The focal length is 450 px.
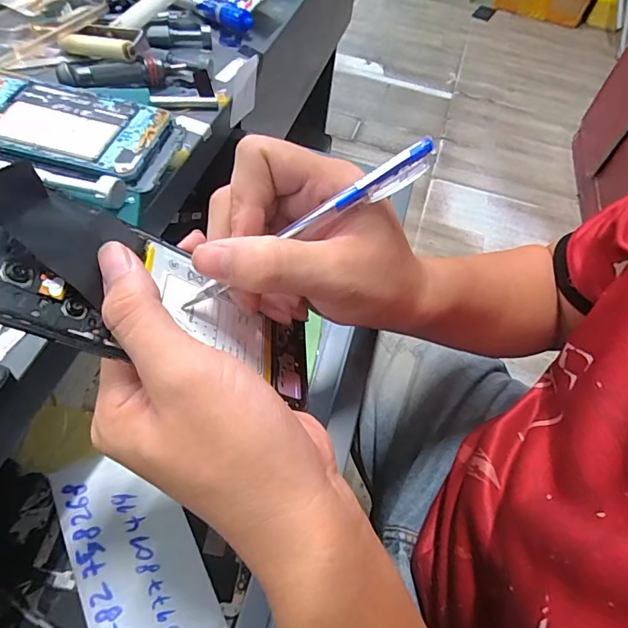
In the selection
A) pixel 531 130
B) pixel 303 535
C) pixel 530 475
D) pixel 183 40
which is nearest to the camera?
pixel 303 535

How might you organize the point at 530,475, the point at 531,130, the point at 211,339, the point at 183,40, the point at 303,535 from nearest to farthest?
the point at 303,535 → the point at 211,339 → the point at 530,475 → the point at 183,40 → the point at 531,130

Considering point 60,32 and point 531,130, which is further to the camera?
point 531,130

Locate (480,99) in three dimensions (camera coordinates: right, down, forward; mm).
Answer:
(676, -868, 1796)

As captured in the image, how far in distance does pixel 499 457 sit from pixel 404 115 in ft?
5.204

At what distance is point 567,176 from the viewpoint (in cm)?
153.6

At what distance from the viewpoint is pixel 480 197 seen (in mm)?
1449

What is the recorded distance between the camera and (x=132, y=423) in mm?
178

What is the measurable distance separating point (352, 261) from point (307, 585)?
0.133m

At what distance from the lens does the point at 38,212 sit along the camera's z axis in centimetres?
17.8

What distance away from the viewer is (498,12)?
2199 mm

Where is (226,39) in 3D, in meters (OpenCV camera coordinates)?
(-0.086, -0.269, 0.434)

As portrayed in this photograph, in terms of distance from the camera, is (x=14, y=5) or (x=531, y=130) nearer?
(x=14, y=5)

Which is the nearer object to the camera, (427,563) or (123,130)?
(123,130)

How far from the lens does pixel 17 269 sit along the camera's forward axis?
16.7cm

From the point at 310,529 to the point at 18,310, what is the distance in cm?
13.5

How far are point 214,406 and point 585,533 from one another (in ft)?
0.633

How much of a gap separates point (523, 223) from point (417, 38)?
1162mm

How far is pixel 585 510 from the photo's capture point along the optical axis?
241 millimetres

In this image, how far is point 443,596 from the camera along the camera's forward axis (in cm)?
33.4

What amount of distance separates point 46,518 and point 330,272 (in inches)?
10.96

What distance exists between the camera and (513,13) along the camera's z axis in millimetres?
2181

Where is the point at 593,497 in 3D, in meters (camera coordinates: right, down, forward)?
(0.151, 0.099, 0.242)
